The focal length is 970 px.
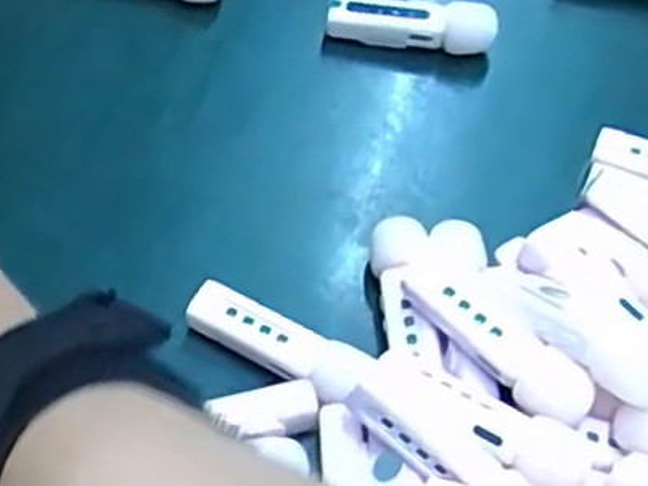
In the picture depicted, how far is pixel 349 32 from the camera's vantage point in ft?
1.257

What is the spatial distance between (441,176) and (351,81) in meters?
0.055

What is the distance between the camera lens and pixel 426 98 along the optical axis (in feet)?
1.250

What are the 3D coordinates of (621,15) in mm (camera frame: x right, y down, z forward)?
(122, -94, 411)

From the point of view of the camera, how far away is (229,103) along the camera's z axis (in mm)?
371

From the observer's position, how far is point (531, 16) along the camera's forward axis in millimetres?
418

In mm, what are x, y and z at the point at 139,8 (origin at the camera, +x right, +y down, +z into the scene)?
(-76, -96, 391)

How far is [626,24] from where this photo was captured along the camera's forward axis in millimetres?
410

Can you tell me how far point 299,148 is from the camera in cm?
35.8

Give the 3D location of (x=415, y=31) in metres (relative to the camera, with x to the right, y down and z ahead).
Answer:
(0.035, -0.082, 0.379)

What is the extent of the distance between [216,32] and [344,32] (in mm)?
52

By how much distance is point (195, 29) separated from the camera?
390 millimetres

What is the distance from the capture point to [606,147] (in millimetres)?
356

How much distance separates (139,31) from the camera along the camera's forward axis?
38.7 cm

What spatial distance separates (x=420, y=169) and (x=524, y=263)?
0.069 m

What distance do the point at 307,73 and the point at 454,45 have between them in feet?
0.190
